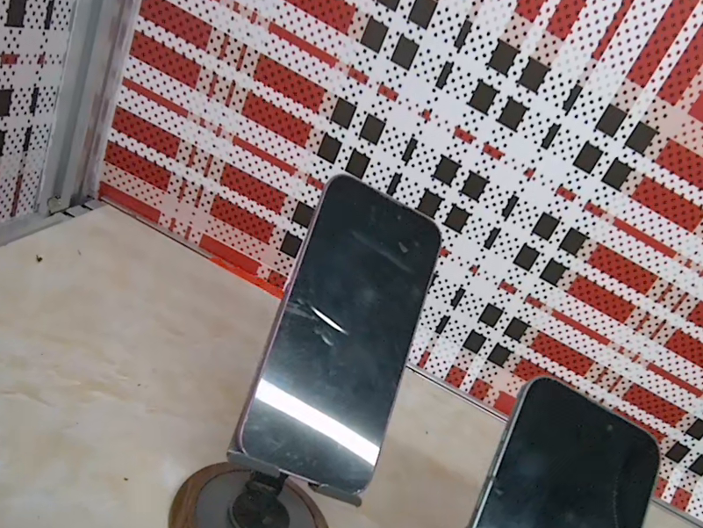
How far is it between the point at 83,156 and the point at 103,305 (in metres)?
0.219

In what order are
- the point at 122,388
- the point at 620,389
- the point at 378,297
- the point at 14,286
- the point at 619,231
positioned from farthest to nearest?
1. the point at 620,389
2. the point at 619,231
3. the point at 14,286
4. the point at 122,388
5. the point at 378,297

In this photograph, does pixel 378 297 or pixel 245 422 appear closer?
pixel 245 422

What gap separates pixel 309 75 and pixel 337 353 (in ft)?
1.142

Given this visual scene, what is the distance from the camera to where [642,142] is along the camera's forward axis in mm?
549

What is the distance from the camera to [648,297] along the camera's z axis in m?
0.590

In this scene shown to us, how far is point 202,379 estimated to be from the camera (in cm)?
42.3

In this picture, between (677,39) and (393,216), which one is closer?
(393,216)

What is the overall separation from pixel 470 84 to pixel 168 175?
0.310m

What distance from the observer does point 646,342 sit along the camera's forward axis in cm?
60.4

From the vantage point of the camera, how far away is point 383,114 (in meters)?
0.583

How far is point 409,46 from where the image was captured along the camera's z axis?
0.560 meters

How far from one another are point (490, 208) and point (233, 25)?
0.941 feet

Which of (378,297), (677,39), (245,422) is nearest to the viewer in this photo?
(245,422)

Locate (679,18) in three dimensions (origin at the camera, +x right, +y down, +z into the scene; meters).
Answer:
(0.271, -0.184, 0.516)

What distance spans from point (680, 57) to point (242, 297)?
0.424 meters

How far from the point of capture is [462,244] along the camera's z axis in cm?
61.0

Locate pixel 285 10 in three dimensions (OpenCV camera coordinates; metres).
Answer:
(-0.058, -0.206, 0.568)

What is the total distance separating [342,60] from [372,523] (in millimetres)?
386

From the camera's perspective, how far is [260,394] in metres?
0.283

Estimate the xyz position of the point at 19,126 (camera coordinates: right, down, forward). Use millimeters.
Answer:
(-290, -108, 548)

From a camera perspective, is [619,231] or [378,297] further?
[619,231]

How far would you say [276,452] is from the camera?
0.278 m
